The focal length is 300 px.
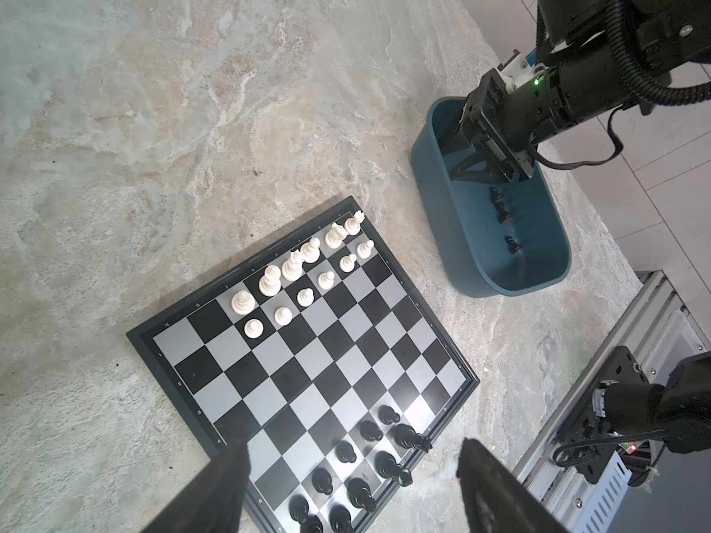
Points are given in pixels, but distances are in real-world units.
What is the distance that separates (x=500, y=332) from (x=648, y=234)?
0.42 meters

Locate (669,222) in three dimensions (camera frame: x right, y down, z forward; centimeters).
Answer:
(55.8, -7.2, 53.7)

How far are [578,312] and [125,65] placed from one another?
661 mm

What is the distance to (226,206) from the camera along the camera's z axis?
0.32m

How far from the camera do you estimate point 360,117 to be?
41.8 centimetres

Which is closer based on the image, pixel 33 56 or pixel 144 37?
pixel 33 56

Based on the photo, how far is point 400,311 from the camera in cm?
32.9

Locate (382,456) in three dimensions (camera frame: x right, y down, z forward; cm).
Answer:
(2.6, 17.0, 27.5)

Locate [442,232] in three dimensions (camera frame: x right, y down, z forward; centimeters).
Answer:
(10.9, -3.9, 38.0)

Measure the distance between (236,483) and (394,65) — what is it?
20.89 inches

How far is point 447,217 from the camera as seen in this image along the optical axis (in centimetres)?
36.2

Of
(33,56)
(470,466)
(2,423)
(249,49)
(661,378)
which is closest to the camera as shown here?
(470,466)

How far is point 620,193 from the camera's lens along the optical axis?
573 mm

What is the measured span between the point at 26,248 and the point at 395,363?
0.34 meters

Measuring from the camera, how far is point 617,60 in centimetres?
24.5

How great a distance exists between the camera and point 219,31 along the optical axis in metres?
0.38

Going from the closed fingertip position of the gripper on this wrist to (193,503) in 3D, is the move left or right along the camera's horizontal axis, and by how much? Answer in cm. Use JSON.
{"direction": "left", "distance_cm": 3.7}

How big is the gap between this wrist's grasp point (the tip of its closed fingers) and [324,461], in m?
0.20

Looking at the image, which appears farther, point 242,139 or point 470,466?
point 242,139

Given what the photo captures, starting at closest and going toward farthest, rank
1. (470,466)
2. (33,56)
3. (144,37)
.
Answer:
1. (470,466)
2. (33,56)
3. (144,37)

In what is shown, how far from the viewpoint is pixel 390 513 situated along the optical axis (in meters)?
0.28

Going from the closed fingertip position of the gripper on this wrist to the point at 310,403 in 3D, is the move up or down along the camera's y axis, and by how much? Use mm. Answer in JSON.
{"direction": "down", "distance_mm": 62}

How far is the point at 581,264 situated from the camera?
1.631 ft

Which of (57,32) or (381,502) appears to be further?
(57,32)

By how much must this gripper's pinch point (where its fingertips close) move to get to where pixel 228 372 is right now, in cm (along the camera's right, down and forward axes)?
(-10.9, 3.0, 16.2)

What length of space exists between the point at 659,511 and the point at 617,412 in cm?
16.6

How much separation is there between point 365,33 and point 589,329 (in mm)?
548
